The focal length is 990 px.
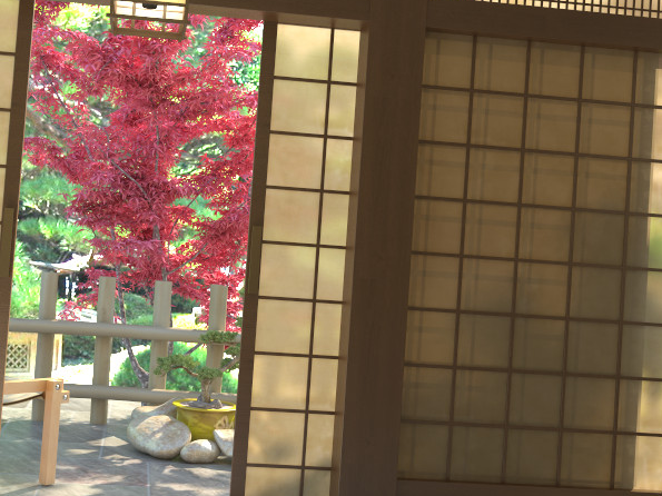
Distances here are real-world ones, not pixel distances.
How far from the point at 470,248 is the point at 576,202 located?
0.54 m

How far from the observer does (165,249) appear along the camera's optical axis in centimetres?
848

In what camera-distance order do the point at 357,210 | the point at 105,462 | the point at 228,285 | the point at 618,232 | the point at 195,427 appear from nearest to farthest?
the point at 357,210 < the point at 618,232 < the point at 105,462 < the point at 195,427 < the point at 228,285

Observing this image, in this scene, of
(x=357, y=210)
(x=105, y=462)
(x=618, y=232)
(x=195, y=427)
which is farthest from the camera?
(x=195, y=427)

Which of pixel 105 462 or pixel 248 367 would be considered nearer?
pixel 248 367

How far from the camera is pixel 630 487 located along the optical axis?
4670mm

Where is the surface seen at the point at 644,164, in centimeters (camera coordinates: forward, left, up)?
(468, -144, 39)

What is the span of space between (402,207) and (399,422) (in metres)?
0.93

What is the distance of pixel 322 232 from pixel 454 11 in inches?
45.2

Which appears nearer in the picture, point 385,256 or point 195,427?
point 385,256

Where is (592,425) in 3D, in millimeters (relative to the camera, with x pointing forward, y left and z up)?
(4635, -1176, -800)

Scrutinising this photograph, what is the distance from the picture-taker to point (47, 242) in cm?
1011

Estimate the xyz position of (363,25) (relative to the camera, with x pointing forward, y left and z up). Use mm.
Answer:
(4413, -144, 1000)

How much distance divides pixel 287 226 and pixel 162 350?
277 cm

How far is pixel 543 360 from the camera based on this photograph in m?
4.59

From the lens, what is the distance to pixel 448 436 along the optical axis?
451cm

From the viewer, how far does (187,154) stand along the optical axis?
34.6 feet

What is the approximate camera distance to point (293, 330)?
4.48 meters

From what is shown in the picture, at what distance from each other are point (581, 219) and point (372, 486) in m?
1.53

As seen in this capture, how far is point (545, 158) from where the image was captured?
15.0 feet

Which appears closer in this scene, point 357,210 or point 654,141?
point 357,210

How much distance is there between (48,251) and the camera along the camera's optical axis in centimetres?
1012

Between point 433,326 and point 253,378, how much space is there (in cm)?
84
